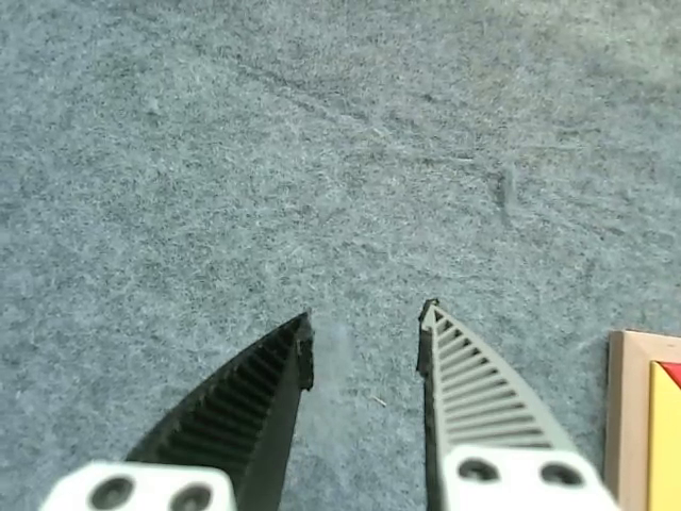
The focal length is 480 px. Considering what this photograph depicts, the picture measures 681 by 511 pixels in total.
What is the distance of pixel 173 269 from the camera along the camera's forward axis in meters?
0.178

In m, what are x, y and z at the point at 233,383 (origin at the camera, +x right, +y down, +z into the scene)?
(-0.023, 0.028, 0.105)

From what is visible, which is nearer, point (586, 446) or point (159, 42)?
point (586, 446)

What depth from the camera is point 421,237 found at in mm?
180

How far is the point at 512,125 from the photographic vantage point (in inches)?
7.44

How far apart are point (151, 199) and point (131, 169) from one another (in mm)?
15

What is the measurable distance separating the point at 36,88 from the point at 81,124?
25 millimetres

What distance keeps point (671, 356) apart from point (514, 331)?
5.1cm

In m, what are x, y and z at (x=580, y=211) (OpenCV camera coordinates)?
(0.091, -0.017, 0.183)

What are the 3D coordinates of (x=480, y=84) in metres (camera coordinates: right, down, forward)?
(0.056, -0.069, 0.192)

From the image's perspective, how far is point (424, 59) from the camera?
194 mm

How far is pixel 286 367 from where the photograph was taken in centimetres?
11.7

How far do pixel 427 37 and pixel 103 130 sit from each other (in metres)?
0.134

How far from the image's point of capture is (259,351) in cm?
11.8

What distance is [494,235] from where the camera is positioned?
181mm

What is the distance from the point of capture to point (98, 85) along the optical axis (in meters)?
0.192

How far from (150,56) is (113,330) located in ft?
0.359

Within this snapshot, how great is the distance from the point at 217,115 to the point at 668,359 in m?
0.185

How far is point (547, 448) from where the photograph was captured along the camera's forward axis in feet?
0.245

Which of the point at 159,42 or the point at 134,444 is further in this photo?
the point at 159,42

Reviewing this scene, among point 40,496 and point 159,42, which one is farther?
point 159,42
